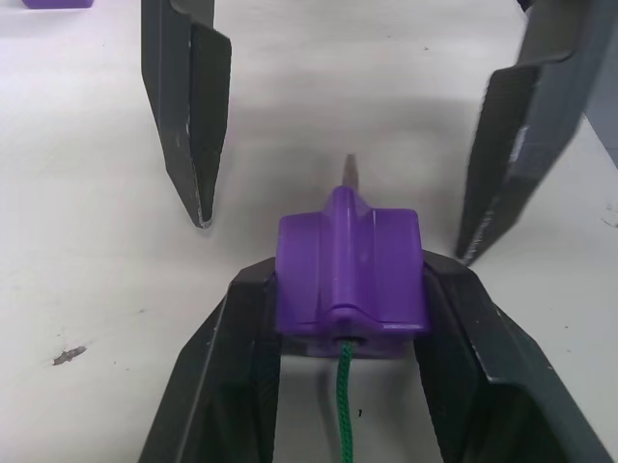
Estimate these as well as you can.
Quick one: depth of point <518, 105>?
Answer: Around 8.0 cm
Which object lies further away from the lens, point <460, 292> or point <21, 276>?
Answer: Point <21, 276>
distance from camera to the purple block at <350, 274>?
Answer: Around 7.2 cm
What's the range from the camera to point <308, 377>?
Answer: Around 8.8 cm
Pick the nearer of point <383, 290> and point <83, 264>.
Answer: Point <383, 290>
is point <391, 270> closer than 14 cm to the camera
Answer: Yes
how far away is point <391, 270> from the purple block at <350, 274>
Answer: Around 1.1 cm
